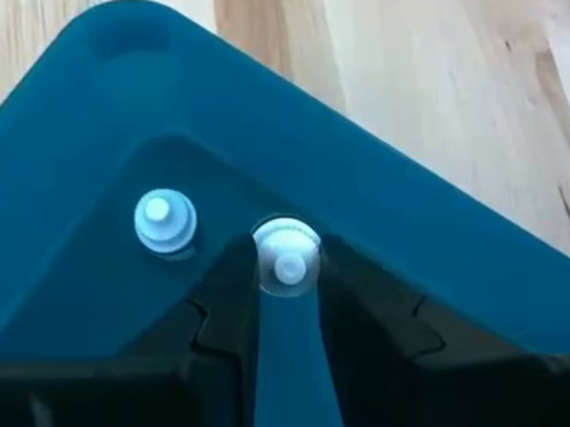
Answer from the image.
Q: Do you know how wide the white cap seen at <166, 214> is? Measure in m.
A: About 0.02 m
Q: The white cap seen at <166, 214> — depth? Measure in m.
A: About 0.12 m
